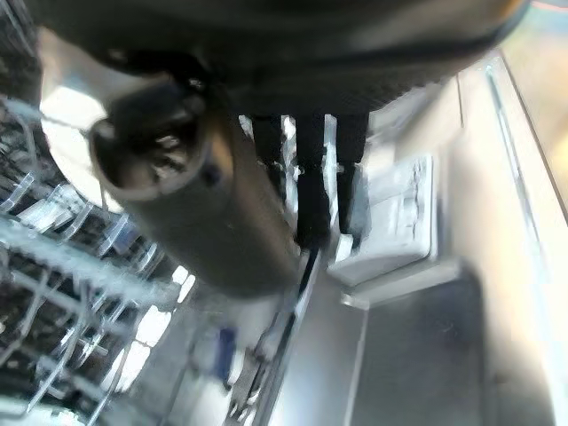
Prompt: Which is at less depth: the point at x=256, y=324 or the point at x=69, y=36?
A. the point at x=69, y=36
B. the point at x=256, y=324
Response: A

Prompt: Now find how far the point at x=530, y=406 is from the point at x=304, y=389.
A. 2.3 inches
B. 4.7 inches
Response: B

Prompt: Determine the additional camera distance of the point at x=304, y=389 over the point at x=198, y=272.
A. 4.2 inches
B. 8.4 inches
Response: A

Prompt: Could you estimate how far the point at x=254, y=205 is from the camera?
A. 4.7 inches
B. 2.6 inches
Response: B

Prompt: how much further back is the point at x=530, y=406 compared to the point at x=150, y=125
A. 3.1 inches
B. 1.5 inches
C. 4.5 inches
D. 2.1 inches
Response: A

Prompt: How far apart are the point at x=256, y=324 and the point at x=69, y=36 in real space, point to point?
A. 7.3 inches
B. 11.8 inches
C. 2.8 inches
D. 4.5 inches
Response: A

